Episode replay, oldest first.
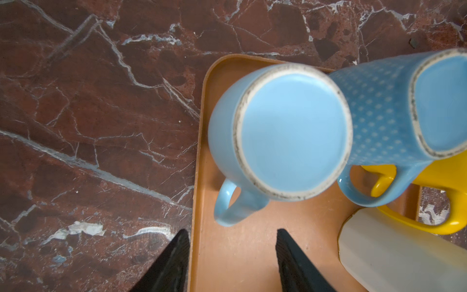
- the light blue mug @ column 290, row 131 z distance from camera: 0.074 m
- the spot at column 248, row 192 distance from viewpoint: 0.083 m
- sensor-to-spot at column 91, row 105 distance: 0.157 m
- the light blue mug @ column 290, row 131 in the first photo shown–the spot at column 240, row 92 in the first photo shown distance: 0.028 m
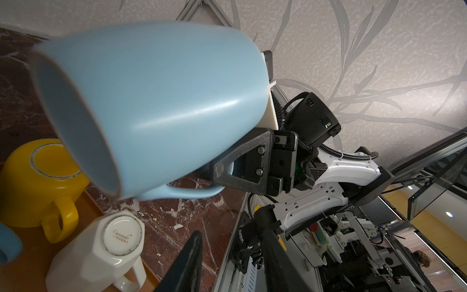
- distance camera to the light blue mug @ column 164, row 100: 0.057 m
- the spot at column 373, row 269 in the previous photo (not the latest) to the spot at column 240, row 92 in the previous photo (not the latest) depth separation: 0.086 m
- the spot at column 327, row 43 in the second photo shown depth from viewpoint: 0.628 m
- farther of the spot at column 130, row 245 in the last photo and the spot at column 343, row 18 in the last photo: the spot at column 343, row 18 in the last photo
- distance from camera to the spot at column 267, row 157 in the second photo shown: 0.172 m
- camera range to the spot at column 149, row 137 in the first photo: 0.166 m
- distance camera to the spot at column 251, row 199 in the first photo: 0.085 m
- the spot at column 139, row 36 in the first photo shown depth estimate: 0.159 m
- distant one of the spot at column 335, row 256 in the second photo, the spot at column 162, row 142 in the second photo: the spot at column 335, row 256 in the second photo
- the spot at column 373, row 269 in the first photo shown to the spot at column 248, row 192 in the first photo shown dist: 0.172 m
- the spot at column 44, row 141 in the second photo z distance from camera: 0.209 m
